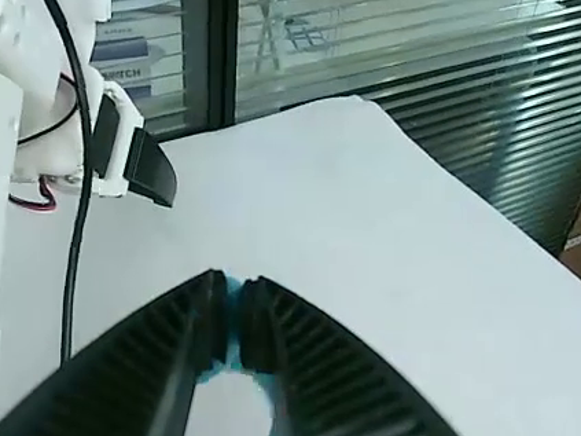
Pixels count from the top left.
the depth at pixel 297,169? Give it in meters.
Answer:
About 0.667 meters.
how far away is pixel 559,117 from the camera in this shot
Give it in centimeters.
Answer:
Roughly 104.6 centimeters from the viewpoint.
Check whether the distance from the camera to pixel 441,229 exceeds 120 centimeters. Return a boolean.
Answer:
False
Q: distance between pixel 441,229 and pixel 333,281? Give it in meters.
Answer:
Approximately 0.133 meters.
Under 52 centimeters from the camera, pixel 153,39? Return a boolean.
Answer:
False
